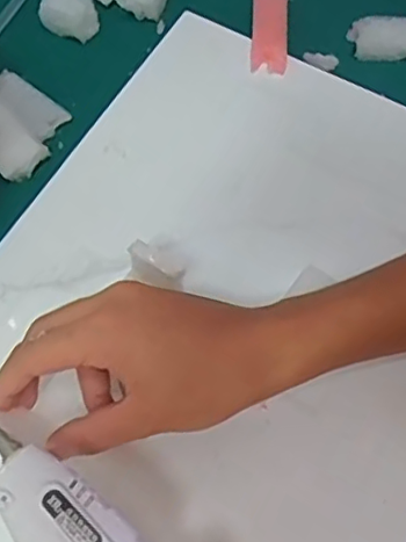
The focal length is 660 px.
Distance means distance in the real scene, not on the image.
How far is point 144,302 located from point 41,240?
13.6 centimetres

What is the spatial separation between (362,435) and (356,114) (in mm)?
212

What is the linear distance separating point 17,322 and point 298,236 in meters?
0.179

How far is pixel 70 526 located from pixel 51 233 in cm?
20.1

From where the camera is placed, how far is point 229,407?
32.3 centimetres

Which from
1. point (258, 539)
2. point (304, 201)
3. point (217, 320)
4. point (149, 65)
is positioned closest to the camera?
point (217, 320)

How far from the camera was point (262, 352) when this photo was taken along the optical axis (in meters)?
0.318

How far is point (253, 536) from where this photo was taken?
36.3 centimetres

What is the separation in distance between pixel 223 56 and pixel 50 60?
0.125 metres

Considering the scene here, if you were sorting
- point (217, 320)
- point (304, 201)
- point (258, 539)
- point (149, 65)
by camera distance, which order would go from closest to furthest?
point (217, 320), point (258, 539), point (304, 201), point (149, 65)

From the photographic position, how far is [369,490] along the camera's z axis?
366mm

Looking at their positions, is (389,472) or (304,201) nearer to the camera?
(389,472)

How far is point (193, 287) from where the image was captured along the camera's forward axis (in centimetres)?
41.2

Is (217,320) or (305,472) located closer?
(217,320)

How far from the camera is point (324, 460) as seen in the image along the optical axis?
37.2cm

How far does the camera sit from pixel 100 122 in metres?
0.457

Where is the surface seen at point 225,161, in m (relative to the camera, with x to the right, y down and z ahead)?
(0.016, -0.074, 0.446)

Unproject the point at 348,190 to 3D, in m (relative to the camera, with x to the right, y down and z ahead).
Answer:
(0.096, -0.053, 0.425)

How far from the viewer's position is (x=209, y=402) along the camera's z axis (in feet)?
1.045

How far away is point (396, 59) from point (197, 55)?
14.3cm

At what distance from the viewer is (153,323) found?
1.030ft

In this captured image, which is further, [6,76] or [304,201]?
[6,76]

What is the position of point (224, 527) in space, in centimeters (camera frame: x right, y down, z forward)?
(1.3, 13.6, 36.5)
